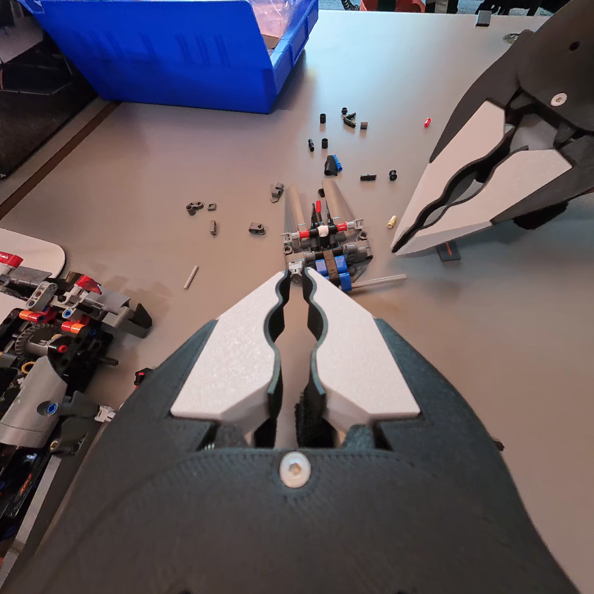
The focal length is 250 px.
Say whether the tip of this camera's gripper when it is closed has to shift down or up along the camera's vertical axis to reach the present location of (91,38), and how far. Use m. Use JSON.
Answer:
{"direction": "up", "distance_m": 0.288}

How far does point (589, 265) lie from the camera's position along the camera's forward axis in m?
0.202

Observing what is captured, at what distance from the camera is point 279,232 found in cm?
24.1

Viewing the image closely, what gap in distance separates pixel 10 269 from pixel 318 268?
0.223 m

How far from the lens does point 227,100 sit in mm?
319

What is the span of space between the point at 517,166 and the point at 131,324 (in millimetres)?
272

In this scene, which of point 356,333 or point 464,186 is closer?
point 356,333

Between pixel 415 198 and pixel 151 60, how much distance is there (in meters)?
0.355

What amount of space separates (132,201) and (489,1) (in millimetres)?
1912

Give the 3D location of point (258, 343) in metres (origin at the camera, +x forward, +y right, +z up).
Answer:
(0.084, -0.013, -0.016)

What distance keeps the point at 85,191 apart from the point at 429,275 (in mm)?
378

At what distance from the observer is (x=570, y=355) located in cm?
17.5

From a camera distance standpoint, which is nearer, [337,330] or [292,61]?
[337,330]

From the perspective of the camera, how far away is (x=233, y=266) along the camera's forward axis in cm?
22.8

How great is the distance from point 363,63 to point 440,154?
1.018ft

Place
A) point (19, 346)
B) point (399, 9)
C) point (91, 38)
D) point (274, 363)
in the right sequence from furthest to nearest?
point (399, 9) > point (91, 38) > point (19, 346) > point (274, 363)

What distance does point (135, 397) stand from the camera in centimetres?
6.7

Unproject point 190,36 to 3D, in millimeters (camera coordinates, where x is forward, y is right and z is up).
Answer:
(262, -113, 275)

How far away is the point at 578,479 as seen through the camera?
146mm

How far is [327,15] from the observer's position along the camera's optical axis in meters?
0.435

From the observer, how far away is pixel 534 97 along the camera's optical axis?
0.439ft

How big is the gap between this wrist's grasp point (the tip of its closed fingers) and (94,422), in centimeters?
17.5

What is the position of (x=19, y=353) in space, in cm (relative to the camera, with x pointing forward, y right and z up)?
(18.0, -20.1, -4.1)

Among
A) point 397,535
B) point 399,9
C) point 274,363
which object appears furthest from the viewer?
point 399,9

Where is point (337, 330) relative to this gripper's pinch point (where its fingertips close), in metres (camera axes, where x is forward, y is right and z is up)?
(-0.063, 0.015, -0.027)

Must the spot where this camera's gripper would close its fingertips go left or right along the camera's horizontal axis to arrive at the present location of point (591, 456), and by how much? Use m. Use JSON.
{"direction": "right", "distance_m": 0.177}

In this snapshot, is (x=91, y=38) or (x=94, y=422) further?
(x=91, y=38)
